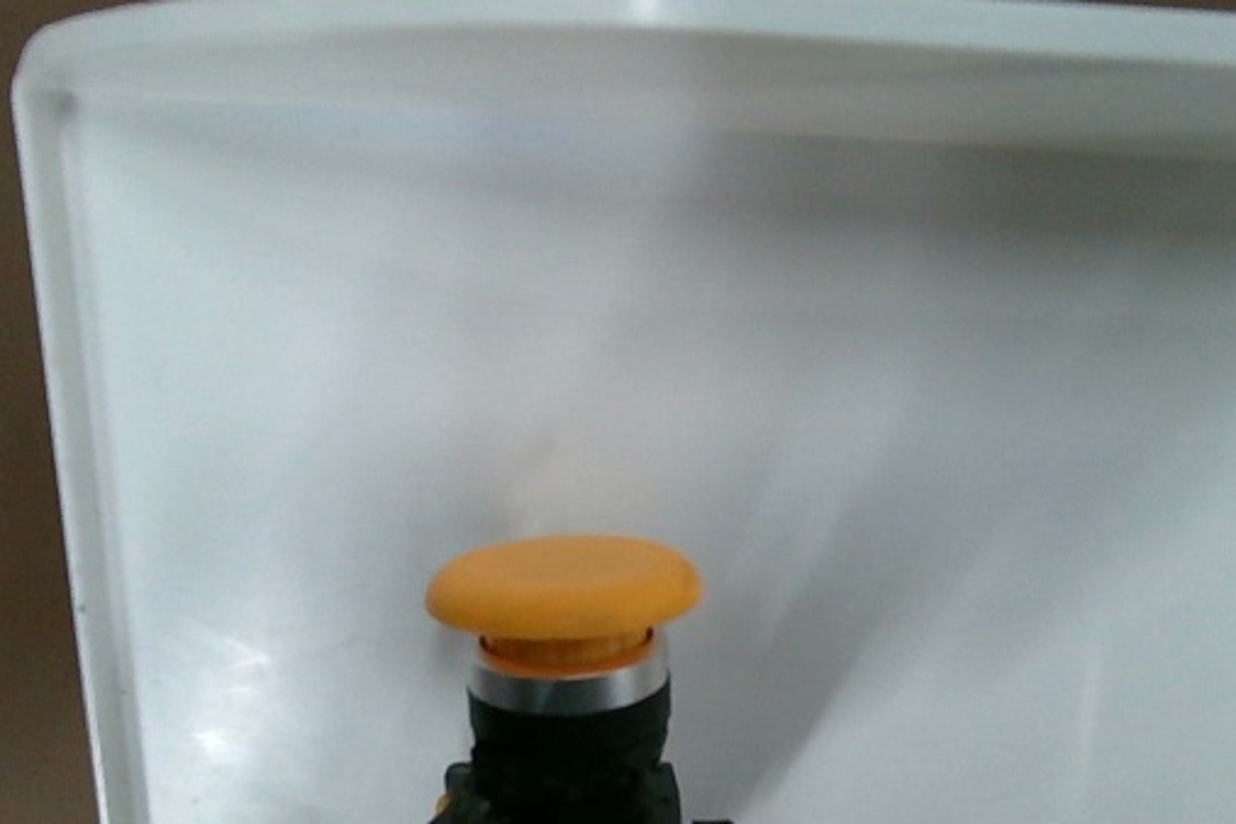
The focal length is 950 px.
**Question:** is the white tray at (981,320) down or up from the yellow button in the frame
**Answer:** up

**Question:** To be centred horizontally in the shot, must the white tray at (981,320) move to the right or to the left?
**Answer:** left

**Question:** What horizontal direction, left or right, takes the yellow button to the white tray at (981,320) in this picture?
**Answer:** right

